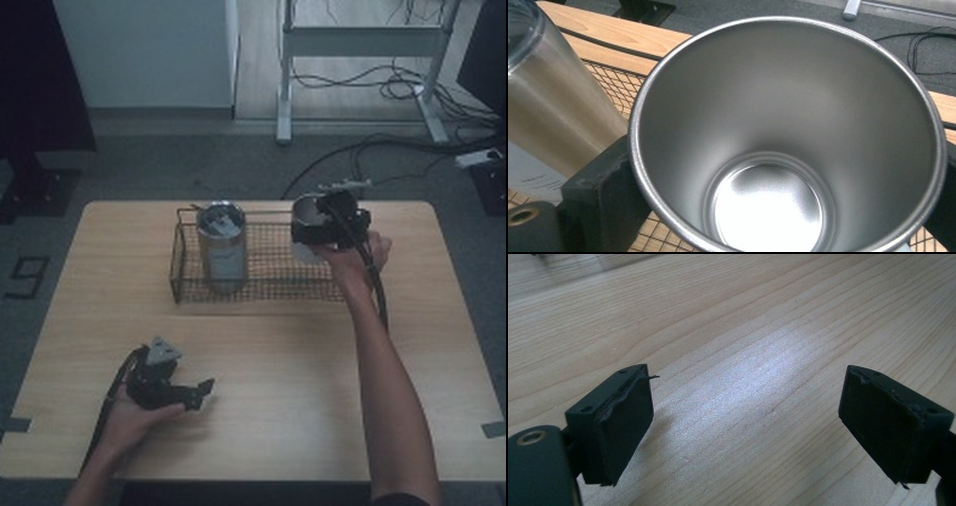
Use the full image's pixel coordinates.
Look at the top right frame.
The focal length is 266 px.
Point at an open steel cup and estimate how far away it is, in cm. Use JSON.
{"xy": [782, 137], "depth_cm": 12.0}
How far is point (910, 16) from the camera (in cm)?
141.0
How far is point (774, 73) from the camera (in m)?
0.10
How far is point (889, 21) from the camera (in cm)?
139.8
